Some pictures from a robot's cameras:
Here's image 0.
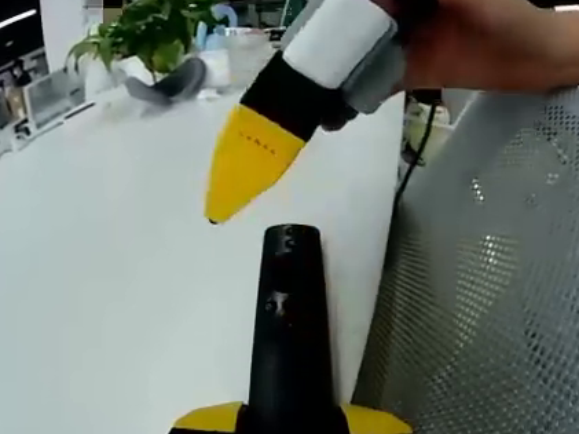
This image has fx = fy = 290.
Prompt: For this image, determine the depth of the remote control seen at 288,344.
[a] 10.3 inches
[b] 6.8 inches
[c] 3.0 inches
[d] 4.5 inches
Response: d

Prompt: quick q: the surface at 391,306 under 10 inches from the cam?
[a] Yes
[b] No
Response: a

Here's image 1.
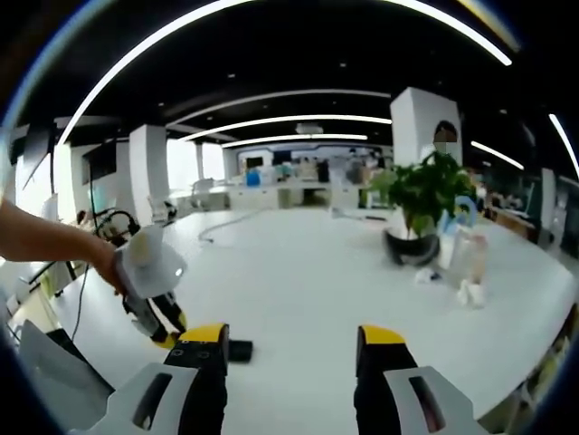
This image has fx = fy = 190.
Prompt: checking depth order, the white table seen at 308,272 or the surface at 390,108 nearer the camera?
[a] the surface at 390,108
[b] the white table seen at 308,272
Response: b

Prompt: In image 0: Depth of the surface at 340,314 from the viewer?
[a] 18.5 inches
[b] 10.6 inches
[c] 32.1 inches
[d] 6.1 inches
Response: d

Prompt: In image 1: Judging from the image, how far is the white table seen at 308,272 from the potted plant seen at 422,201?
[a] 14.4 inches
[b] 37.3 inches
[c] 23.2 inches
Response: a

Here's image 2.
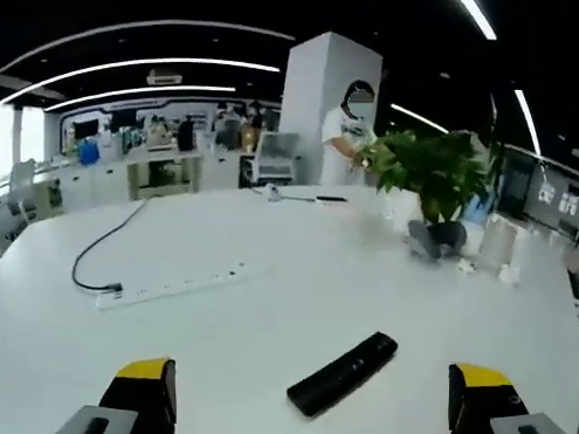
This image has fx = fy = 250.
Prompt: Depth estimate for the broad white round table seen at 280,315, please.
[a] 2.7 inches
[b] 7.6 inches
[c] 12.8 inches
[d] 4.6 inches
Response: c

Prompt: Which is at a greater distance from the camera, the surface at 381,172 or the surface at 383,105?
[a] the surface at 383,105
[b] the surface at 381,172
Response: a

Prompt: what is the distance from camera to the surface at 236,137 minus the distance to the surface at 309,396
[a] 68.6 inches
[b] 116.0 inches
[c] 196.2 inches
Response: b

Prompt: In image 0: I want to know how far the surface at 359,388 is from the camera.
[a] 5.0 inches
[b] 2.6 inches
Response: a

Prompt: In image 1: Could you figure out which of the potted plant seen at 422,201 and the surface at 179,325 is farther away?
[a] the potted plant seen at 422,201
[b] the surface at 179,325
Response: a

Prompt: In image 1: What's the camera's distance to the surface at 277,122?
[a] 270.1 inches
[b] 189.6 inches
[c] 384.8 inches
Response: b

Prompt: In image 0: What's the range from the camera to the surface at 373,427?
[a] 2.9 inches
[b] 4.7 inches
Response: a

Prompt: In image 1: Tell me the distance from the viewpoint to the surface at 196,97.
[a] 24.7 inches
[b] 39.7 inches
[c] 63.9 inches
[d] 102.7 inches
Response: d

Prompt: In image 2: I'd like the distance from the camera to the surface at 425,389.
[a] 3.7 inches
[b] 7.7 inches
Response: b

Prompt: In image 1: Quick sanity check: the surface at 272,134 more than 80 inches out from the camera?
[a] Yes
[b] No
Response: a

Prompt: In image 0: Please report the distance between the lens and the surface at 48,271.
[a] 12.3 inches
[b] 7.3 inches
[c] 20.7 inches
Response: b

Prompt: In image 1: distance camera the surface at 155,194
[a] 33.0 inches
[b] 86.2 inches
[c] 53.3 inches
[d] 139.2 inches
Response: d

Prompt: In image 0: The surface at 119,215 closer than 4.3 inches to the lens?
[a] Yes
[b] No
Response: b

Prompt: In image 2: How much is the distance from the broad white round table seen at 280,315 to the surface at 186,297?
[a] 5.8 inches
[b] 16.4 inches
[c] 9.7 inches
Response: a

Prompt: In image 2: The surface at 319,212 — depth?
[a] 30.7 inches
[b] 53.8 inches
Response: a

